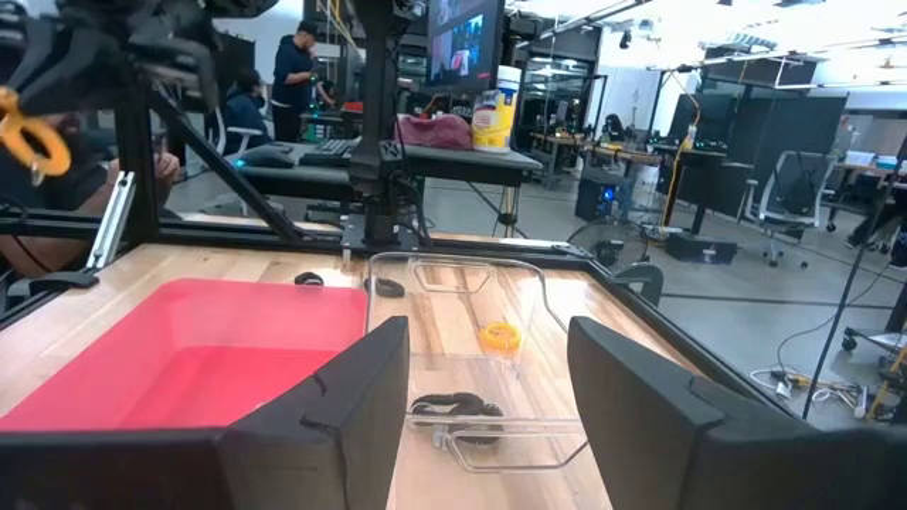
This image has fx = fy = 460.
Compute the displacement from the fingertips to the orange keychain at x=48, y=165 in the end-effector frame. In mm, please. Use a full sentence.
Expressed in the hand's own frame, the displacement to the orange keychain at x=48, y=165 is 307 millimeters to the left, 2 millimeters up and 242 millimeters forward.
